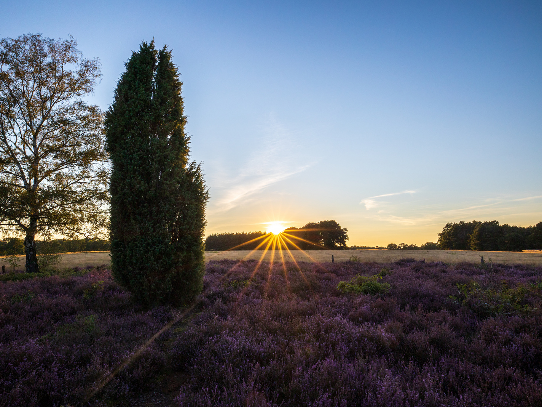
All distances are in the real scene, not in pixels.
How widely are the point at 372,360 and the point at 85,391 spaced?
12.7 feet

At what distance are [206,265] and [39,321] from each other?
1211 centimetres

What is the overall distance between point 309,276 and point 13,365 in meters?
10.5

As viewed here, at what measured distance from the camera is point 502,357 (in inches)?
153

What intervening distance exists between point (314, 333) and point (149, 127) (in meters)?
7.63

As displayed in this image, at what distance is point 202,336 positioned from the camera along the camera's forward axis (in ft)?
15.6

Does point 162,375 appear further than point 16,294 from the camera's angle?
No

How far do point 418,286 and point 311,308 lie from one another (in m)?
5.05

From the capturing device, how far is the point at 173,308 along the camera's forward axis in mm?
7564

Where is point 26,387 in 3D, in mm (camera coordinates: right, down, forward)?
(-3018, 2267, 3056)

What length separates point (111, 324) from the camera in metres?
5.62

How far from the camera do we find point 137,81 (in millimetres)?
8297

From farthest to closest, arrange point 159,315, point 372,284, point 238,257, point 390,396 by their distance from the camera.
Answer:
point 238,257
point 372,284
point 159,315
point 390,396

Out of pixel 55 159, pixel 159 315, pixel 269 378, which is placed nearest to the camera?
pixel 269 378

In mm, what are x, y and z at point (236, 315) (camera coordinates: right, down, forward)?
(-862, 2811, 6268)

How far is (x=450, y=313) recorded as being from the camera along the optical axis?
6.24 metres

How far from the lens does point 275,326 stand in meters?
5.26

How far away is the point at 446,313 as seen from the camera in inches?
244

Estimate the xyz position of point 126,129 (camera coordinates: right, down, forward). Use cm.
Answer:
(-471, -241, 814)

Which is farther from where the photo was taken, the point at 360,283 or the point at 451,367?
the point at 360,283

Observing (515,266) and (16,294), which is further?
(515,266)

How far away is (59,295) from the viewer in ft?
26.6

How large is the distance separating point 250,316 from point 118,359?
291 cm
